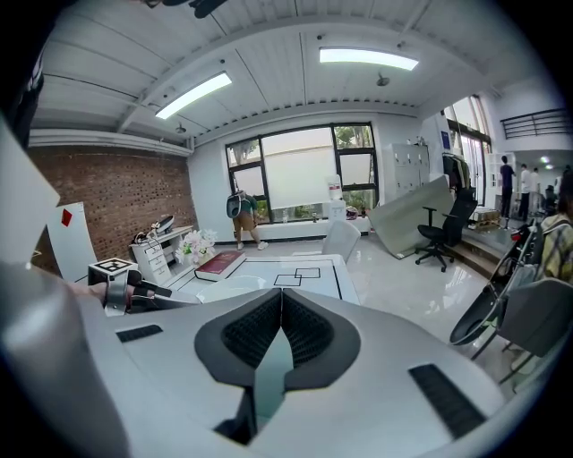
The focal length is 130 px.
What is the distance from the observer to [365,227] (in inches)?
103.39

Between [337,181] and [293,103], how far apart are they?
184.3 cm

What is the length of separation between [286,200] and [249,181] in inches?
42.64

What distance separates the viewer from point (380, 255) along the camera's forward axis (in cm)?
189.4

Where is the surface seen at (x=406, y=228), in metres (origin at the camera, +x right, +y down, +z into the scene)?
(2.090, 0.074, 1.842)

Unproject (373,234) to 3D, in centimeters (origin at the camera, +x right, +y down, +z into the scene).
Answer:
(195.5, 23.2, 264.2)

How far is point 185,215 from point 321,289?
384.1 centimetres

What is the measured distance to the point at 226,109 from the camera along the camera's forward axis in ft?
6.745

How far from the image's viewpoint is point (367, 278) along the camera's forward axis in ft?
4.877

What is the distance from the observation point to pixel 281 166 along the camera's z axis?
3.027m

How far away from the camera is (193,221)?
3.338 m

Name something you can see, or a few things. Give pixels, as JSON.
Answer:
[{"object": "green mat", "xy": [272, 375]}]

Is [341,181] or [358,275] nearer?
[358,275]

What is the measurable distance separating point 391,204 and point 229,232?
3.661m

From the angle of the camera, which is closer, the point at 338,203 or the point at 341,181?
the point at 338,203

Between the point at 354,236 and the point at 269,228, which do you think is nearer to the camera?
the point at 354,236

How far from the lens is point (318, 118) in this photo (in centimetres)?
240.3

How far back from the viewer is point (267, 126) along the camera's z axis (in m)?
2.625
